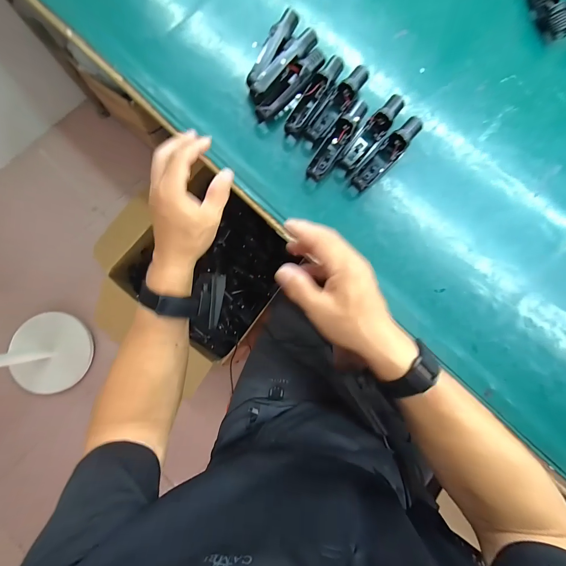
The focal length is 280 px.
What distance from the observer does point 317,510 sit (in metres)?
0.270

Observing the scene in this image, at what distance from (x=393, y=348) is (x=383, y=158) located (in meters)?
0.277

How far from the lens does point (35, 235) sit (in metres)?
1.258

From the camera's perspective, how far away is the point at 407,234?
1.233ft

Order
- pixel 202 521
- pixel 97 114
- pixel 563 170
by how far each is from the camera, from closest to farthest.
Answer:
1. pixel 202 521
2. pixel 563 170
3. pixel 97 114

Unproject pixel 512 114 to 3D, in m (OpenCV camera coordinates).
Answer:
(0.334, -0.245, 0.413)

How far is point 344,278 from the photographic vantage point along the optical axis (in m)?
0.258

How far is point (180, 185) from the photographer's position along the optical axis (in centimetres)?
30.5

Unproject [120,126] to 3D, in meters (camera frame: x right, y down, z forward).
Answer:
(-0.718, -0.693, 1.250)

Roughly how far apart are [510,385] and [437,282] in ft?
0.509

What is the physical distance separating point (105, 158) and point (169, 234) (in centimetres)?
131.0

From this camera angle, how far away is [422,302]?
1.232 ft

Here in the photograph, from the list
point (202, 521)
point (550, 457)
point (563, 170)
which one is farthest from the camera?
point (563, 170)

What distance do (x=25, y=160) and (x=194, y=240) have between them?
1.409m

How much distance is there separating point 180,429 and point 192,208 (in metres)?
0.870

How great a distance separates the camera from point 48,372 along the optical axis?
1030 millimetres

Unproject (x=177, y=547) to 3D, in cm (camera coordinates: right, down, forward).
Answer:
(-8.0, 20.1, 21.4)

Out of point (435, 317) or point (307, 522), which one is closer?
point (307, 522)

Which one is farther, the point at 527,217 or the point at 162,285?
the point at 527,217

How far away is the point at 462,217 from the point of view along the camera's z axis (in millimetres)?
393

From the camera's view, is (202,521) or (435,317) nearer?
(202,521)

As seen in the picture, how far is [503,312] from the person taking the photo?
0.364m

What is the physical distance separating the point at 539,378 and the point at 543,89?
42.3 centimetres
